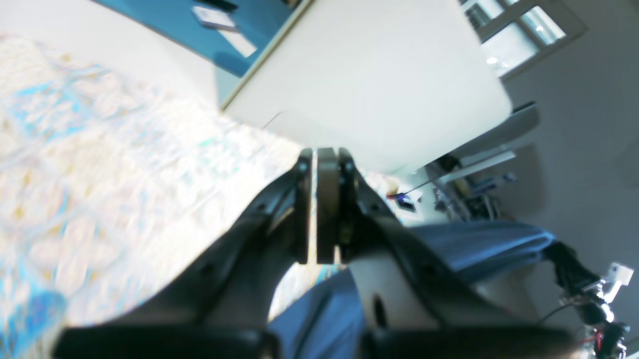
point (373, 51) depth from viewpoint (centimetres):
54.8
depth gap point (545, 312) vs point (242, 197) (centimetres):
111.8
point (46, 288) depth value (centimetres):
27.8
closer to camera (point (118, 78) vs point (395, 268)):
point (395, 268)
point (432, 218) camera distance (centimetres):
116.4
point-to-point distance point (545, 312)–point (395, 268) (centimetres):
218.9
